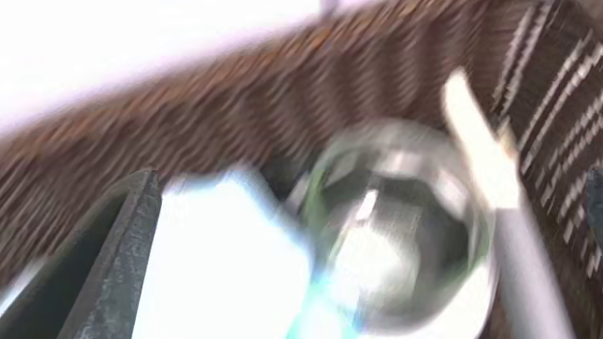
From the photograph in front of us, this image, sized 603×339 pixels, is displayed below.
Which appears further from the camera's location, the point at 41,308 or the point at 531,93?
the point at 531,93

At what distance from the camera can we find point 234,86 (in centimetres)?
24.2

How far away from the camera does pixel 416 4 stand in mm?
250

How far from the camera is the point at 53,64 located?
8.80 inches

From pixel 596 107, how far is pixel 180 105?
183 mm

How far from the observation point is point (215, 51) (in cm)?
24.7

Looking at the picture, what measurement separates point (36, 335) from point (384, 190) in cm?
21.8

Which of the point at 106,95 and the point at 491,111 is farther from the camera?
the point at 491,111

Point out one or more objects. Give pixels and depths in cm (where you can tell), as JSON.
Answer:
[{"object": "cup", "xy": [397, 224]}, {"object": "peeler", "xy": [518, 276], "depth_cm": 26.9}]

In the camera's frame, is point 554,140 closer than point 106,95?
No

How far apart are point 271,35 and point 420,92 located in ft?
0.28

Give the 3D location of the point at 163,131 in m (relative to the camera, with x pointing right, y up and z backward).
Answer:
(-0.058, 0.016, -0.249)

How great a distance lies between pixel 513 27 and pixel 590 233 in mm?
107

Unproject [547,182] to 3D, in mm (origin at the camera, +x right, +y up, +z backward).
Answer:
(129, -7, -296)

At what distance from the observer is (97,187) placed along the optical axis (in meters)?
0.26

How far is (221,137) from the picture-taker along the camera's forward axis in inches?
10.36

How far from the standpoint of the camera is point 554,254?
290 mm

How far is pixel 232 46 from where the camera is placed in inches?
9.75
